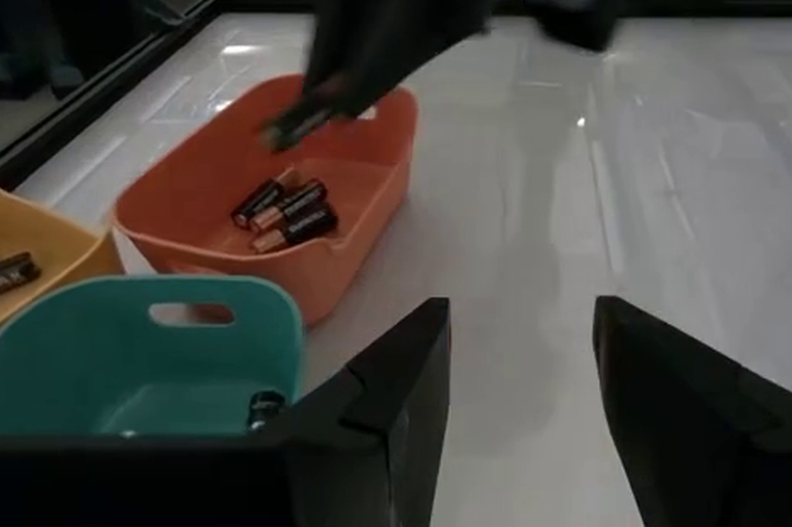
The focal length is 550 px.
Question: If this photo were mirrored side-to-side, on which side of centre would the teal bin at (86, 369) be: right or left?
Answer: Right

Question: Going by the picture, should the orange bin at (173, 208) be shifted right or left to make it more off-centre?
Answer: Left

